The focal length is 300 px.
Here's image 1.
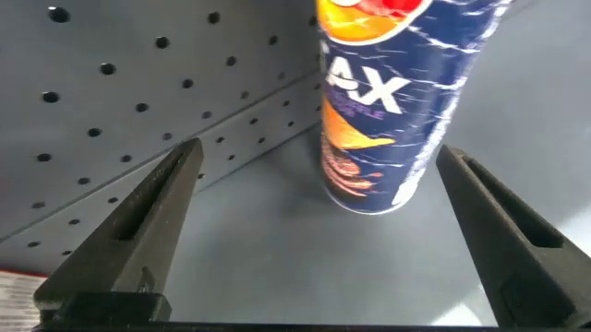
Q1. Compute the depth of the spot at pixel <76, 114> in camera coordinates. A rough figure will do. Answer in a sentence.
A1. The depth at the spot at pixel <76, 114> is 131 millimeters.

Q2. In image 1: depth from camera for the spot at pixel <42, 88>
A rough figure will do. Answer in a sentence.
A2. From where the picture was taken, the spot at pixel <42, 88> is about 116 millimeters away.

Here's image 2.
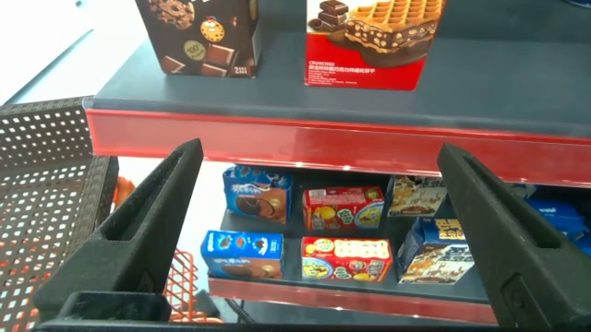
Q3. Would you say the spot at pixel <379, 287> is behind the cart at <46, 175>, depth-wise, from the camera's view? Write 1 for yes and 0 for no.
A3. 1

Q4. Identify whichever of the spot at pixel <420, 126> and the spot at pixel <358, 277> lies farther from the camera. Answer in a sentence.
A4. Between the spot at pixel <420, 126> and the spot at pixel <358, 277>, the more distant from the lens is the spot at pixel <358, 277>.

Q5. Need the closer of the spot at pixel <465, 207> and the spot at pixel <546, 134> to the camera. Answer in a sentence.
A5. The nearer to the camera, of the spot at pixel <465, 207> and the spot at pixel <546, 134>, is the spot at pixel <465, 207>.

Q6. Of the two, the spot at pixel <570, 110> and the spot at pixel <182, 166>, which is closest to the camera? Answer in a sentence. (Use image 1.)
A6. Of the spot at pixel <182, 166> and the spot at pixel <570, 110>, the one nearer the lens is the spot at pixel <182, 166>.

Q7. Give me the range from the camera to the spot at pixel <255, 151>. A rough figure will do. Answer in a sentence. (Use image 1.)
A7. Relative to the camera, the spot at pixel <255, 151> sits at a depth of 222 millimeters.

